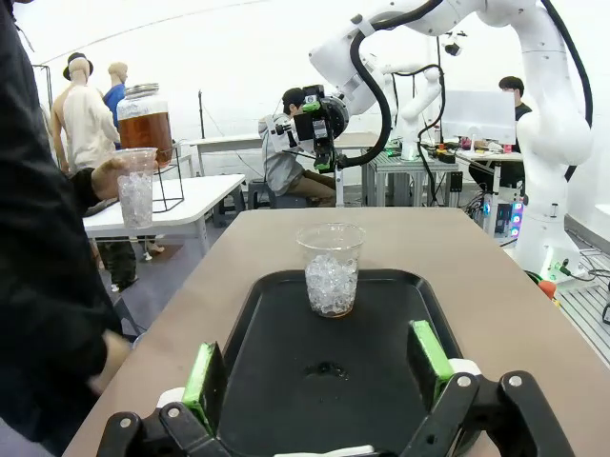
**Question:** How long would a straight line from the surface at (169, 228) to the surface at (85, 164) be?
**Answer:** 165 cm

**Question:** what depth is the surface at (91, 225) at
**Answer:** 89 cm

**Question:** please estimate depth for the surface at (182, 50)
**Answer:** 367 cm

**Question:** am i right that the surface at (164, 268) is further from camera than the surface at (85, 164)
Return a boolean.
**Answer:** true

